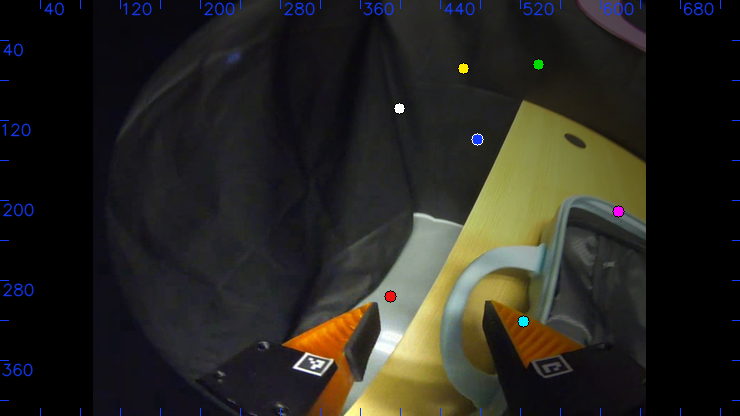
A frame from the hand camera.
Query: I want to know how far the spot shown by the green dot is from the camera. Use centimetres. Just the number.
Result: 30.1
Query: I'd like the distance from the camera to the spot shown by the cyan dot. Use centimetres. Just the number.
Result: 8.4
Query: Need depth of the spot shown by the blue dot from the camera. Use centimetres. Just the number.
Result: 58.4
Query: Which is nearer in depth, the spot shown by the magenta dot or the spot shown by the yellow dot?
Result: spot shown by the magenta dot
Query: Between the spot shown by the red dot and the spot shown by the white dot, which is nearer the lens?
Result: spot shown by the white dot
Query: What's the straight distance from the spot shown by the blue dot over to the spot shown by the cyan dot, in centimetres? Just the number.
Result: 63.1
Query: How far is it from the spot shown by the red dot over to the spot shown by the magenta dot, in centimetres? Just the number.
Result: 82.9
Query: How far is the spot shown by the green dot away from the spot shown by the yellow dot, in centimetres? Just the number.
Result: 19.2
